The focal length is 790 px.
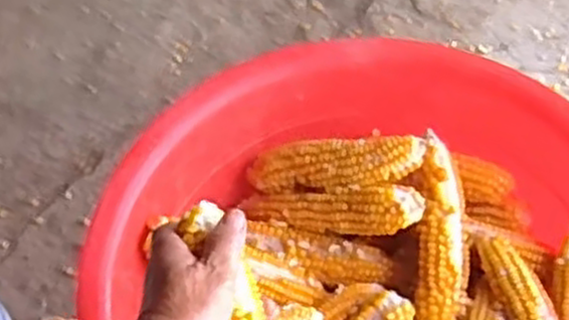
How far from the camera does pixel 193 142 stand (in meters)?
0.676

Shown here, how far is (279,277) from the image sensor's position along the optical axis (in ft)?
2.165

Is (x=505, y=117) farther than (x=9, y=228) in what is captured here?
No

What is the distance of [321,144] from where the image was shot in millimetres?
689

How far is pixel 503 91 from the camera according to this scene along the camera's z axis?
69.3cm

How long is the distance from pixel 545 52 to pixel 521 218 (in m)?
0.623

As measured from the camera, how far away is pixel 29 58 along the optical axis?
4.251 feet

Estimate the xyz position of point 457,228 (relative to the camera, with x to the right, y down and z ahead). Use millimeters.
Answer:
(148, 58, 657)

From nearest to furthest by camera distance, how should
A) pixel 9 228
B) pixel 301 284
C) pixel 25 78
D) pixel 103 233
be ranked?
pixel 103 233 < pixel 301 284 < pixel 9 228 < pixel 25 78

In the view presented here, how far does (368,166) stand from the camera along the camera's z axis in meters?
0.668

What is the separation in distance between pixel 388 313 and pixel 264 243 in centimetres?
13.3

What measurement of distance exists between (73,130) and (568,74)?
765 millimetres

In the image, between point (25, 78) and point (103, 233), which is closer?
point (103, 233)

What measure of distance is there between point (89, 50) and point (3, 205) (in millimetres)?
316

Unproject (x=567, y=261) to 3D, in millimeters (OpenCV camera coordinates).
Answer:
(236, 84, 636)

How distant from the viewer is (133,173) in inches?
25.21

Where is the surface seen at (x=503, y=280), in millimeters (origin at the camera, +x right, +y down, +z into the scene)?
(179, 99, 629)

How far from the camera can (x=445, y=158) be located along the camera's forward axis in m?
0.690

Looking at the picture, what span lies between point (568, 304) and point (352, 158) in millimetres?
218

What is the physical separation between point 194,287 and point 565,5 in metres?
1.086

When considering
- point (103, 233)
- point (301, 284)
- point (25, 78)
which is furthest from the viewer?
point (25, 78)

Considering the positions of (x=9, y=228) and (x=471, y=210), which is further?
(x=9, y=228)

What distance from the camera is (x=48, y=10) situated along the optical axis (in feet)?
4.416
